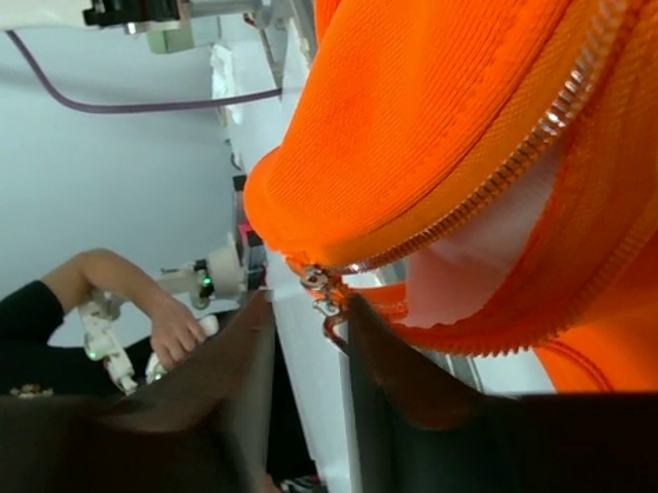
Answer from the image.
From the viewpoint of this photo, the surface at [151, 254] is 166.7 cm away.
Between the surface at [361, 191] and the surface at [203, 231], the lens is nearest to the surface at [361, 191].
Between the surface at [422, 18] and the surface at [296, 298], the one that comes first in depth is the surface at [422, 18].
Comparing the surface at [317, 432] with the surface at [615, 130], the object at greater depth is the surface at [317, 432].
